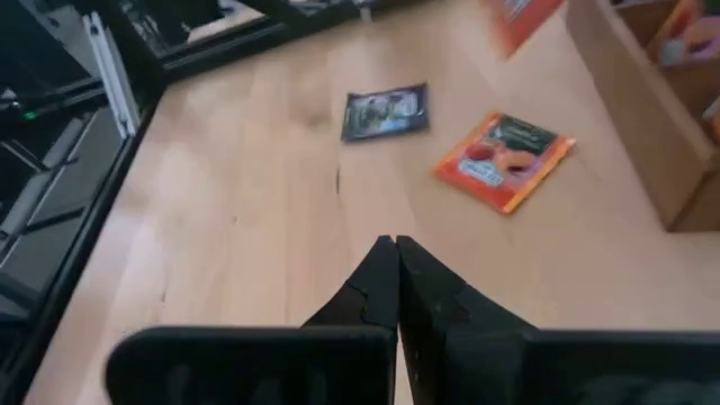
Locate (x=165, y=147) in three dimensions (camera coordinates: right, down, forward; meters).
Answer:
(-0.207, -0.057, 0.394)

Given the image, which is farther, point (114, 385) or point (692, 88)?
point (692, 88)

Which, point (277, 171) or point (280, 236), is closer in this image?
point (280, 236)

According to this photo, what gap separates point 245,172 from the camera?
32.6 cm

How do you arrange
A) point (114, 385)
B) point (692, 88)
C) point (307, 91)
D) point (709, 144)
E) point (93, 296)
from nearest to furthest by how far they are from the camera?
point (114, 385) < point (709, 144) < point (692, 88) < point (93, 296) < point (307, 91)

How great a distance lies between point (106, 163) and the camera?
1.319 feet

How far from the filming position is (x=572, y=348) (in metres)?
0.035

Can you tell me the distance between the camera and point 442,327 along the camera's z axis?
62 mm

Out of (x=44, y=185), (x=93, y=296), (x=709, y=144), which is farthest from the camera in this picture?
(x=44, y=185)

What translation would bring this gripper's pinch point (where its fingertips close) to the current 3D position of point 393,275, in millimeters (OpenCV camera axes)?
(-2, -2, -26)

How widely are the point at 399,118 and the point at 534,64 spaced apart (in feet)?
0.417

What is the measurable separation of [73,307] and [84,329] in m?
0.029

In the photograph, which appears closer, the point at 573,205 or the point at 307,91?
the point at 573,205

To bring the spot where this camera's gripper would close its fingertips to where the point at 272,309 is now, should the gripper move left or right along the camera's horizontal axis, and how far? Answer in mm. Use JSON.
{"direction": "left", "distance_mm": 63}

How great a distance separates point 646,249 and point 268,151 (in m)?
0.285

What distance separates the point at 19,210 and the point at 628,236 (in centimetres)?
254.1

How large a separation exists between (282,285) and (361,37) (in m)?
0.322

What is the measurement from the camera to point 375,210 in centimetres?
25.7

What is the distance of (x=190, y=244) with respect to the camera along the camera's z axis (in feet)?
0.939

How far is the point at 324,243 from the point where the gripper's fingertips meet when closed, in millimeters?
145

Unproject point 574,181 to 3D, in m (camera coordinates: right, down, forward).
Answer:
(0.136, -0.012, 0.228)

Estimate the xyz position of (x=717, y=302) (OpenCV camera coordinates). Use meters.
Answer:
(0.166, 0.047, 0.167)

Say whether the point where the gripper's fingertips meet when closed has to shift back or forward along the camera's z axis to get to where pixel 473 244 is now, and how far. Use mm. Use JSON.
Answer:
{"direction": "forward", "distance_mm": 110}

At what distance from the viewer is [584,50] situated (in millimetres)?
295

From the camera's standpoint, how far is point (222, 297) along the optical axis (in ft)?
0.801

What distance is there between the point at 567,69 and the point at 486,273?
0.662ft

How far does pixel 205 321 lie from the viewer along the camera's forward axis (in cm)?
23.6
